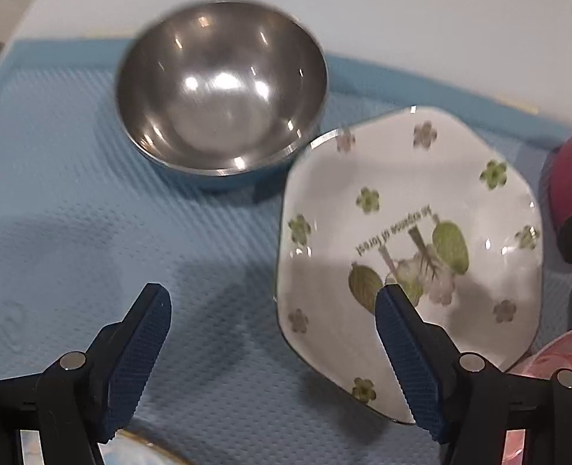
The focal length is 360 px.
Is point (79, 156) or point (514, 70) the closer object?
point (79, 156)

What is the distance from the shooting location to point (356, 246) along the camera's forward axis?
0.203 m

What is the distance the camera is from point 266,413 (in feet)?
0.638

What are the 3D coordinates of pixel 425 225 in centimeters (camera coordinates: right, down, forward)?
(8.6, -0.3, 21.0)

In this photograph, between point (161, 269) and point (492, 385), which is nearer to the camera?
point (492, 385)

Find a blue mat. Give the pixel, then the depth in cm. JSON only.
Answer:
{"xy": [51, 249], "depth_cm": 19.7}

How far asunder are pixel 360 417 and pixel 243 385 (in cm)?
7.6

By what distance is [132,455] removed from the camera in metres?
0.161

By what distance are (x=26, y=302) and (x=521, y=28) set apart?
1.760ft

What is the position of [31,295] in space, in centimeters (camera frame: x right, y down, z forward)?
(-16.6, 4.6, 19.0)

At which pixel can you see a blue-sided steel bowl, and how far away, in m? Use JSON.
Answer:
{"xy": [221, 97], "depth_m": 0.213}

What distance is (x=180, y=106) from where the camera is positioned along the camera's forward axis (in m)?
0.202

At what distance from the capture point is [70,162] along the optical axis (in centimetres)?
20.9

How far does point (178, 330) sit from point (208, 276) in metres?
0.037

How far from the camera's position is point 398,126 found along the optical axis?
192 millimetres

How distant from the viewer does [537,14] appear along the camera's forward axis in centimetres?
30.8

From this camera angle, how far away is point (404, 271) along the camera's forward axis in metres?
0.206

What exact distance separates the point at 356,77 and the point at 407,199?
10.3cm

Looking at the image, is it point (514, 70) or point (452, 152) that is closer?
point (452, 152)
